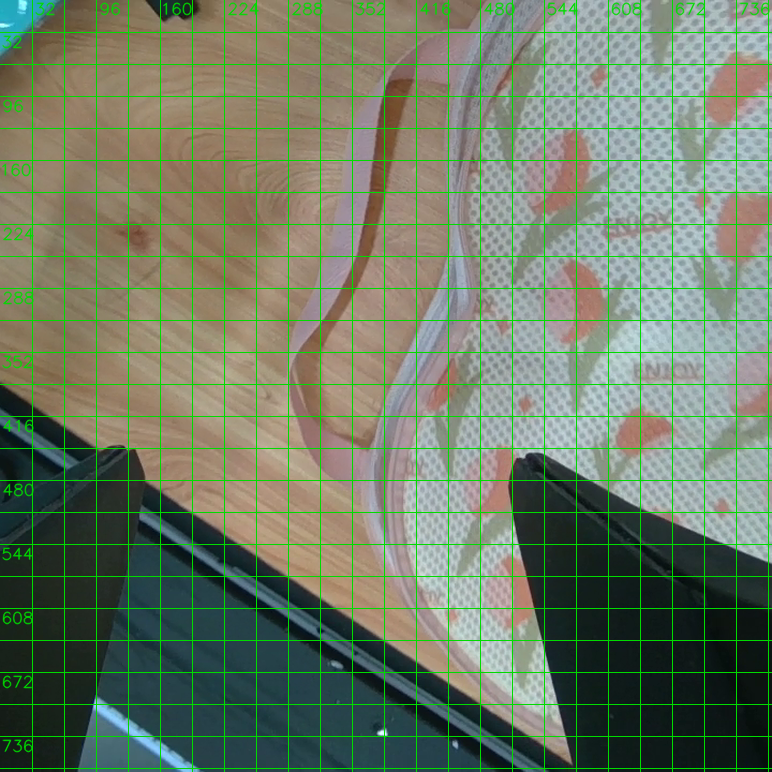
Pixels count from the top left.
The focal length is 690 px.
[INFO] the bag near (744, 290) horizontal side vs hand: right
